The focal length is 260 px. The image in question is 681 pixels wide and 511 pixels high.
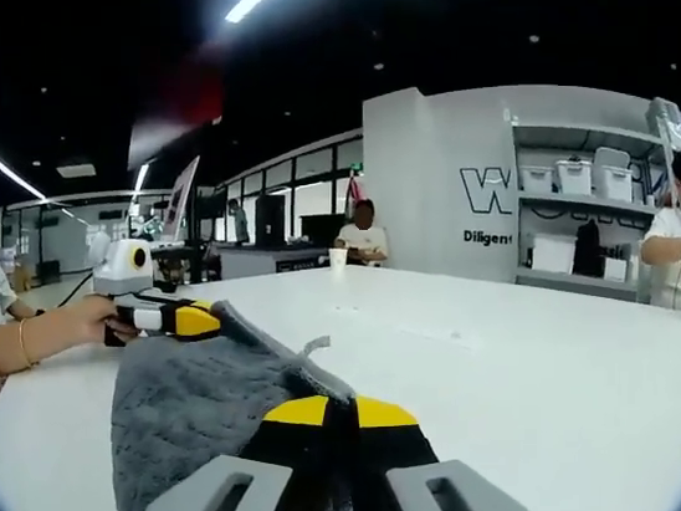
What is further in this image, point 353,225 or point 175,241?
point 353,225

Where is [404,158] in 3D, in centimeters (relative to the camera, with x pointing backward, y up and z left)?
(-267.7, 106.5, -69.7)

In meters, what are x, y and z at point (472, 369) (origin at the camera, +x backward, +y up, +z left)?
(-0.248, -0.125, -0.150)

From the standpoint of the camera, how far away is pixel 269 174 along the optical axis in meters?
5.25

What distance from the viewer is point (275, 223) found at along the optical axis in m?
2.94

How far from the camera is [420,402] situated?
0.657 feet

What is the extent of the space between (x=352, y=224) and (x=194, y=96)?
218.3 centimetres

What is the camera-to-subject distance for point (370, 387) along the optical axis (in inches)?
9.00

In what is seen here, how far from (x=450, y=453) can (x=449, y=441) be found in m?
0.01

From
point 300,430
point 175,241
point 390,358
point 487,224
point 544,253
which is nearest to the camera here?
point 300,430

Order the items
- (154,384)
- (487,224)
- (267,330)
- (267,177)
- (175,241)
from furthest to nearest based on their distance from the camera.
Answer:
(267,177), (487,224), (175,241), (267,330), (154,384)

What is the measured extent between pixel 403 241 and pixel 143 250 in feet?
8.79

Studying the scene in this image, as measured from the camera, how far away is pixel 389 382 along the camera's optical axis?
237mm

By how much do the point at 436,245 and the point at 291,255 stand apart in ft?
4.94

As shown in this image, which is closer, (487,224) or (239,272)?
(487,224)

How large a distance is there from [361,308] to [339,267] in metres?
0.53

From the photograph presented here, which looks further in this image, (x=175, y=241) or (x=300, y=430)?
(x=175, y=241)

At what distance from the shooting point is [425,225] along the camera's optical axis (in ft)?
8.81

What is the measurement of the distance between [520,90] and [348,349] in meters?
3.09

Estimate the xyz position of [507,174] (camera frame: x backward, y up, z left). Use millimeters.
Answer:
(-2127, 828, -1641)

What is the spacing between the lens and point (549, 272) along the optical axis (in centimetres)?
151.1

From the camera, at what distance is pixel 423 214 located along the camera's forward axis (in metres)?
2.65

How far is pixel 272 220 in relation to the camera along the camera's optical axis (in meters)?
2.93
